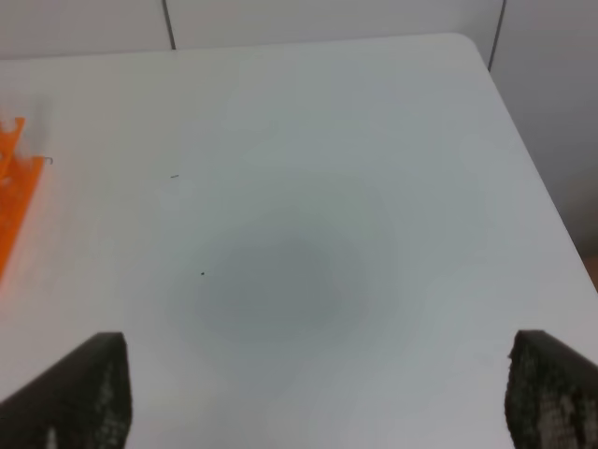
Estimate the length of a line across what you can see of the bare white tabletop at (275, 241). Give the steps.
Real span: about 46.3 cm
Edges: (18, 241), (571, 241)
Span in pixels = 571 - 18 = 553 px
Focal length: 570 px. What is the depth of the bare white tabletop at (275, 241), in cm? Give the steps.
Depth = focal length * real span / span in pixels = 570 * 46.3 / 553 = 47.7 cm
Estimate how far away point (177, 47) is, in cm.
68.7
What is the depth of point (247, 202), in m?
0.51
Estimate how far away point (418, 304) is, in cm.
43.2
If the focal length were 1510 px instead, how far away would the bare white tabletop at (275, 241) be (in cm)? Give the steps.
Depth = focal length * real span / span in pixels = 1510 * 46.3 / 553 = 126.4 cm
